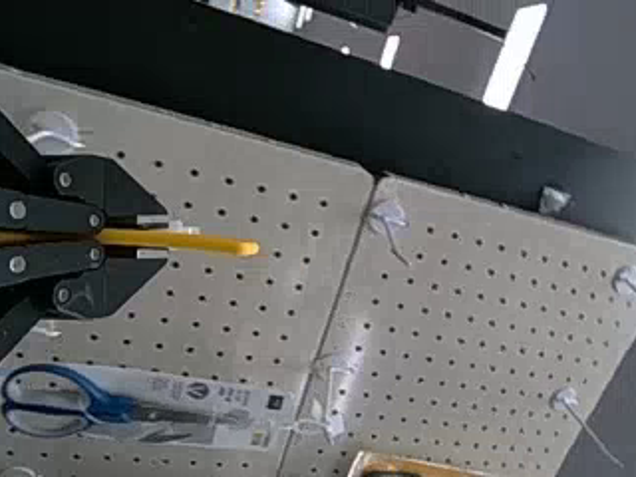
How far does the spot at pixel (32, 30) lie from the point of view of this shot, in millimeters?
Around 345 millimeters.
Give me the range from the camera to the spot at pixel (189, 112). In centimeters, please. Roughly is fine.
The depth is 38 centimeters.
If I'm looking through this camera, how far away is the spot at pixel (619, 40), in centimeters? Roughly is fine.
Its depth is about 55 centimeters.
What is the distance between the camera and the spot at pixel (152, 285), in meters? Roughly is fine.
It's roughly 0.40 meters from the lens.
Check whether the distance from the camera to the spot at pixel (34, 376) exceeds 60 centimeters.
No.
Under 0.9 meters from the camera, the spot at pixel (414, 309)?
Yes.
